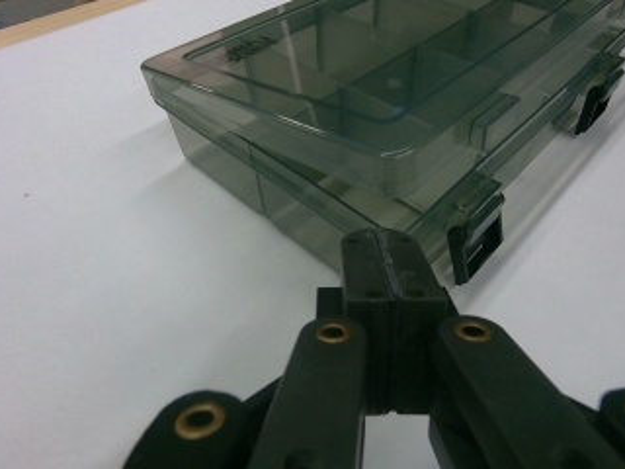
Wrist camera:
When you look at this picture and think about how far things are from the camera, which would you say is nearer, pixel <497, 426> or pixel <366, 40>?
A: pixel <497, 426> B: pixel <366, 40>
A
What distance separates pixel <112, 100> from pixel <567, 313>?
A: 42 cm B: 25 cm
B
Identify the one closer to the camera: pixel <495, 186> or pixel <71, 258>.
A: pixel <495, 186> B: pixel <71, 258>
A
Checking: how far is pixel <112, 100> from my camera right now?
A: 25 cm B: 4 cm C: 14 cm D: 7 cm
A
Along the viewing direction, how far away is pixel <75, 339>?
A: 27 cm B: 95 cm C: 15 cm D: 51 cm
C
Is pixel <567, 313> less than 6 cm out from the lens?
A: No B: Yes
A
